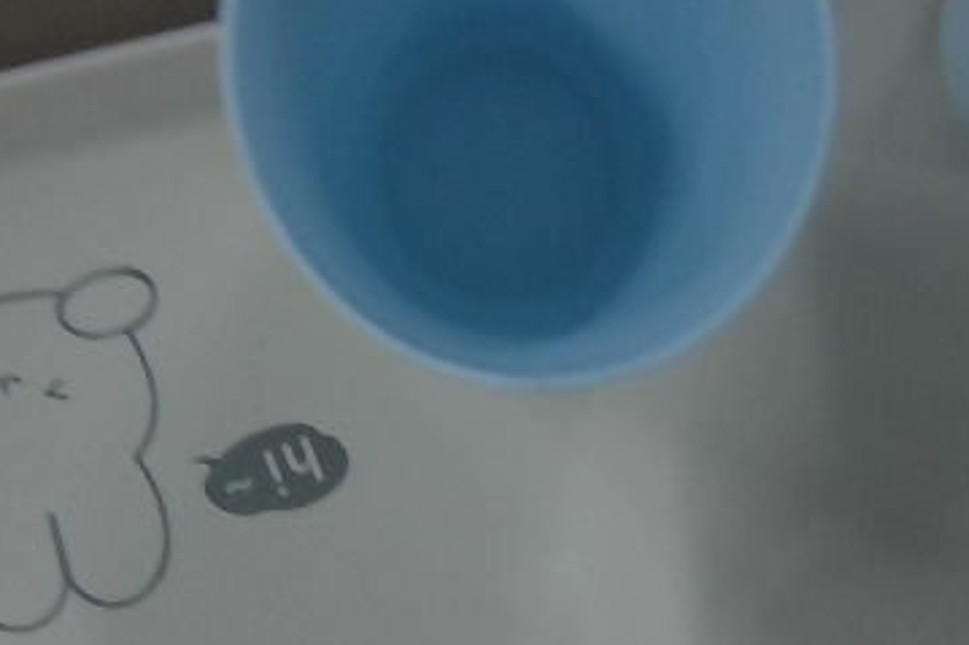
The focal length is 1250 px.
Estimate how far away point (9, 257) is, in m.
0.24
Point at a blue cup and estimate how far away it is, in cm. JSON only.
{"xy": [533, 49], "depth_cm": 22.6}
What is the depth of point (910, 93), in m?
0.23
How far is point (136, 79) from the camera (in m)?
0.23
